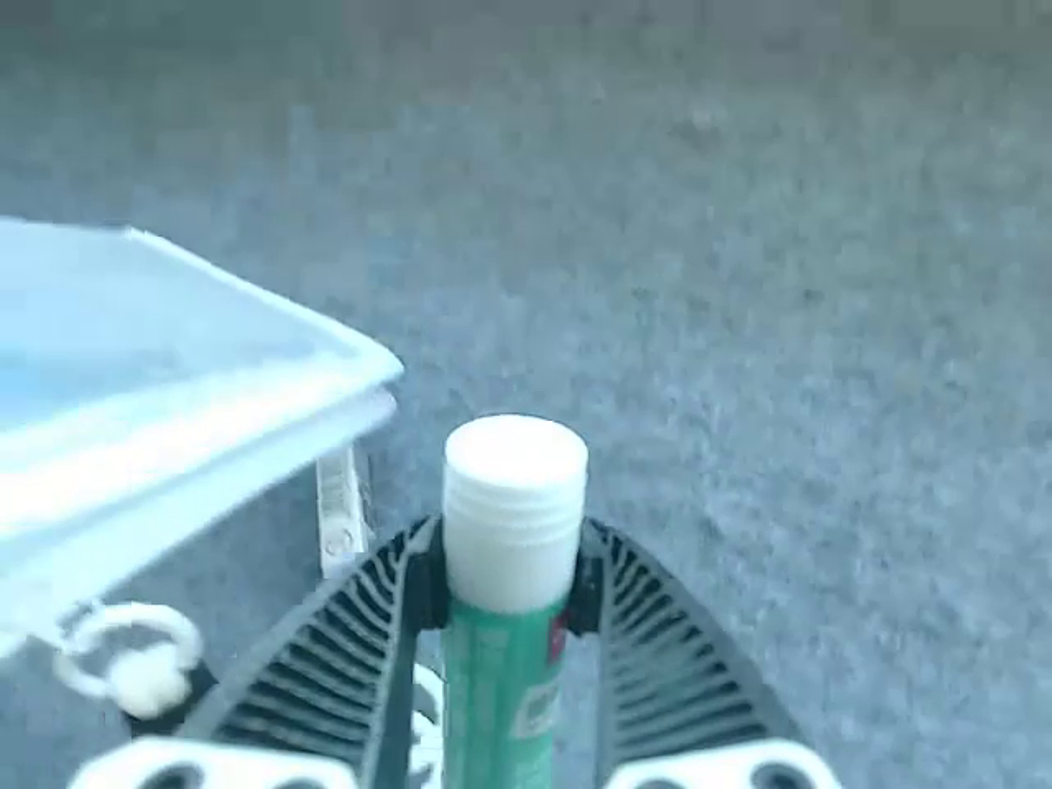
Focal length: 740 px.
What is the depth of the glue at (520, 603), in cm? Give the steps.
Real span: about 1.8 cm
Edge pixels: (451, 599), (564, 606)
Span in the image = sqrt((564 - 451)^2 + (606 - 599)^2) = 113 px
Depth = focal length * real span / span in the image = 740 * 1.8 / 113 = 11.8 cm
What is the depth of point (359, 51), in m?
0.45
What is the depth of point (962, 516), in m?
0.25
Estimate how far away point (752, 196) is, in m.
0.34
